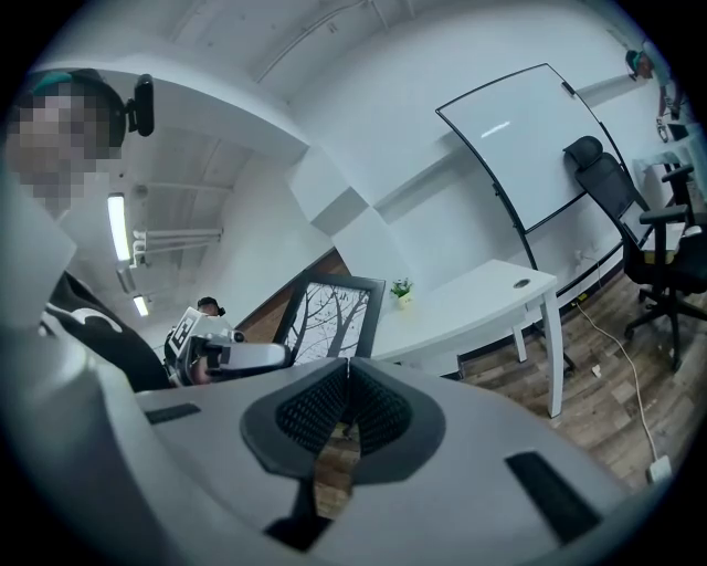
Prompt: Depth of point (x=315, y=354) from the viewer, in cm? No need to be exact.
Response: Approx. 16 cm.

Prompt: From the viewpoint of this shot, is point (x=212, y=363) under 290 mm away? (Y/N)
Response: Y.

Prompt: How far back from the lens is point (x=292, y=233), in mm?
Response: Approx. 1556 mm.

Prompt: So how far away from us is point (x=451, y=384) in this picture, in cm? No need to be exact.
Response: Approx. 7 cm.

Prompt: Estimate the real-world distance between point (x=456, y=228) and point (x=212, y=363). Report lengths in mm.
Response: Approx. 1366 mm.

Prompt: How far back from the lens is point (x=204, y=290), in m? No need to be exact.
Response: Approx. 2.88 m.

